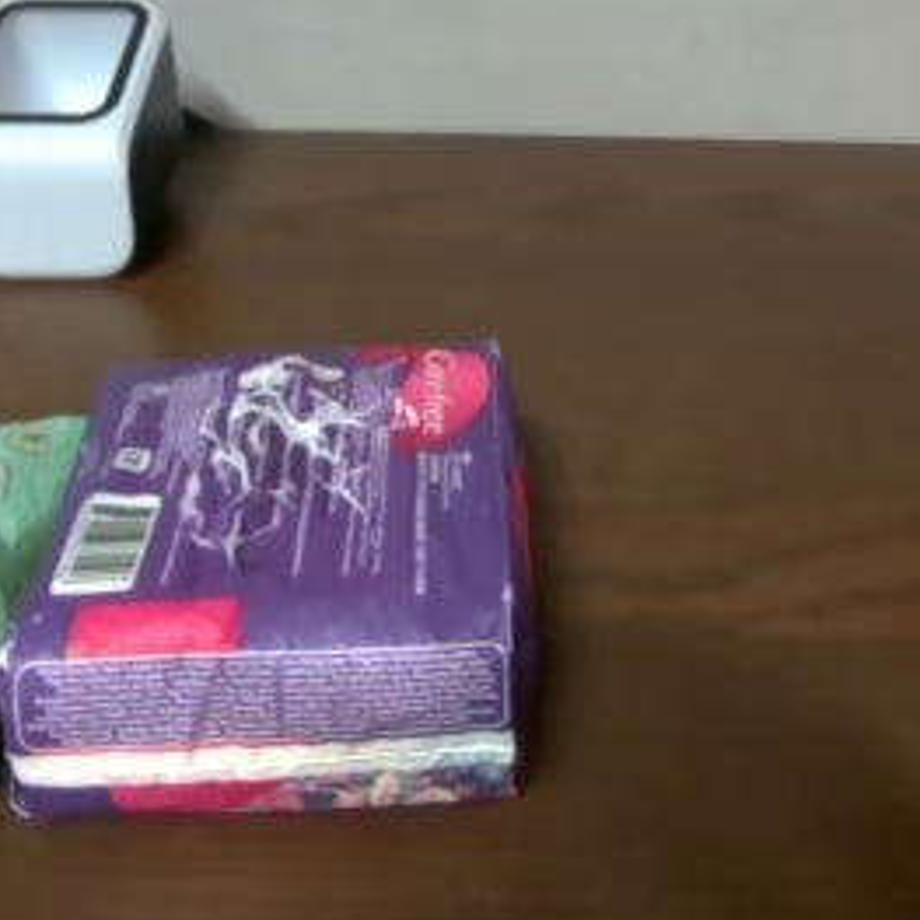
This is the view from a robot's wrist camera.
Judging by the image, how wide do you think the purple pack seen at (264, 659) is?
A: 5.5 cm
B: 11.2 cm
B
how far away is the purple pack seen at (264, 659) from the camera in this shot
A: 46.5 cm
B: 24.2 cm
B
